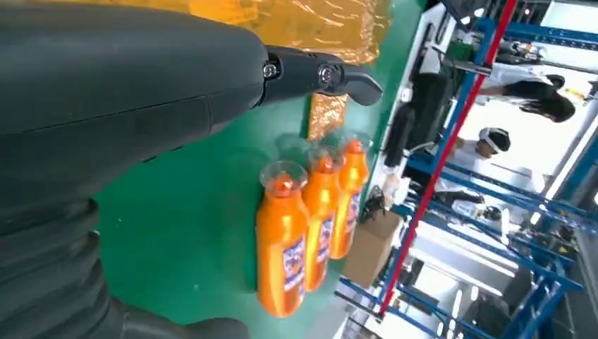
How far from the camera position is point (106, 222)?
0.755 ft

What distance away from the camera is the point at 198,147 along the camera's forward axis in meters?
0.28

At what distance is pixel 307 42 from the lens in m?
0.35

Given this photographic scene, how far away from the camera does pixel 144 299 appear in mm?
301
